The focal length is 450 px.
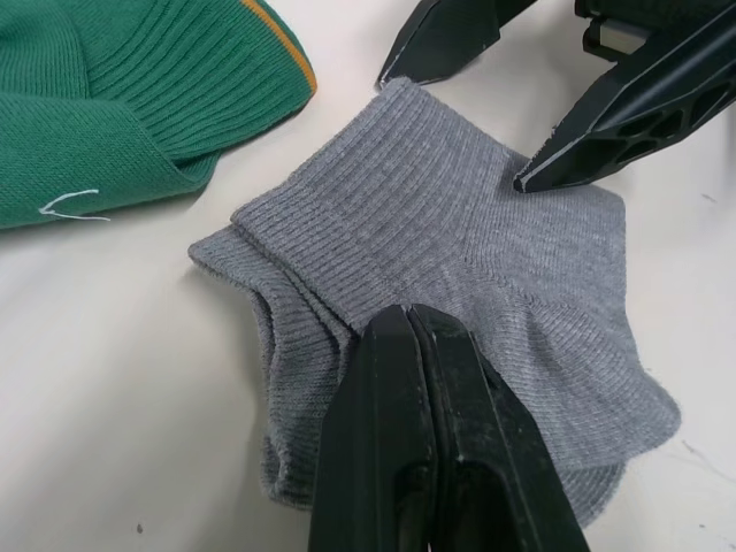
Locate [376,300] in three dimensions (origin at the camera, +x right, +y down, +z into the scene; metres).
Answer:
(0.002, 0.006, 0.098)

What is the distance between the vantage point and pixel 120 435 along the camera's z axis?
0.329 feet

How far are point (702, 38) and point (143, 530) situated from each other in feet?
0.552

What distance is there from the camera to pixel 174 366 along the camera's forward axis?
10.7 centimetres

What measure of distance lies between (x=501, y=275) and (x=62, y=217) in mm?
113

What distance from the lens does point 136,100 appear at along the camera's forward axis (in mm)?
130

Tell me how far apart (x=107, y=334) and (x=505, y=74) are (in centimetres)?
16.0

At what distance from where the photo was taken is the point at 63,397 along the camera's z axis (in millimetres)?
103

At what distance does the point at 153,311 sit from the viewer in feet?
0.367

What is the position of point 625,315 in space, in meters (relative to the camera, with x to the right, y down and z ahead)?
(0.068, 0.011, 0.117)

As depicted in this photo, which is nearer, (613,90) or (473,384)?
(473,384)

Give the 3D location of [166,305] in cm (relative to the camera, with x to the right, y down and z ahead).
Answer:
(-5.0, 0.8, 11.3)

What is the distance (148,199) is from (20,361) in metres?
0.049

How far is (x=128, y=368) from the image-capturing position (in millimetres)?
106

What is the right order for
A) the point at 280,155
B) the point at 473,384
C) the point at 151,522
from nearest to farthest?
1. the point at 473,384
2. the point at 151,522
3. the point at 280,155

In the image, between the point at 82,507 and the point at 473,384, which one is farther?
the point at 82,507

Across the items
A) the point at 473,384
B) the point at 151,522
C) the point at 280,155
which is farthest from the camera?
the point at 280,155

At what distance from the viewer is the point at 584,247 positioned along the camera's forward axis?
0.124m

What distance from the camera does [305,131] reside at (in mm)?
145

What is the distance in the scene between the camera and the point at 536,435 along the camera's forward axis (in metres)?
0.061

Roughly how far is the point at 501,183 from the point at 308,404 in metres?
0.080
